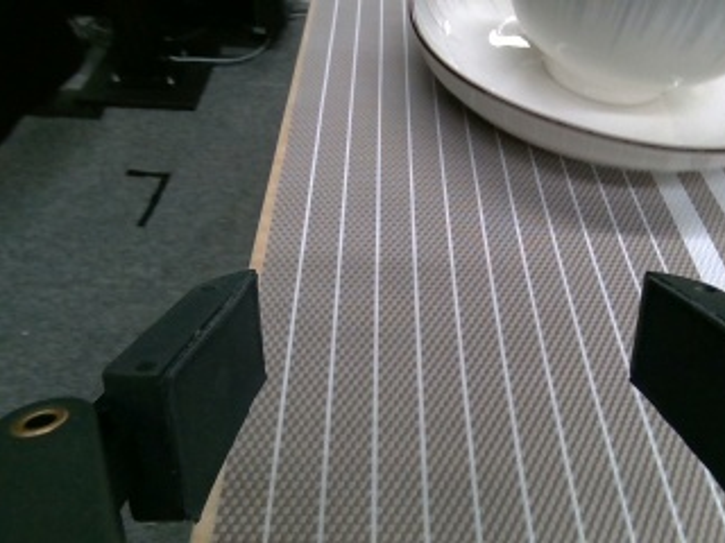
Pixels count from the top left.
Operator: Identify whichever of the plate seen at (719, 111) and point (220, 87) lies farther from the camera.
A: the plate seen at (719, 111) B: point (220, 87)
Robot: B
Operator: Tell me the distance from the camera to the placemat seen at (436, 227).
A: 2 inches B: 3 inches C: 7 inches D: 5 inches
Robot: C
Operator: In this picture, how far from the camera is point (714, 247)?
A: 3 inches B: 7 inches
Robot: B
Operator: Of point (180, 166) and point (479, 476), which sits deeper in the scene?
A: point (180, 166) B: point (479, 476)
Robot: A
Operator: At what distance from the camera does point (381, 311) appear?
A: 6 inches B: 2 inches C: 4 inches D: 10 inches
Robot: A
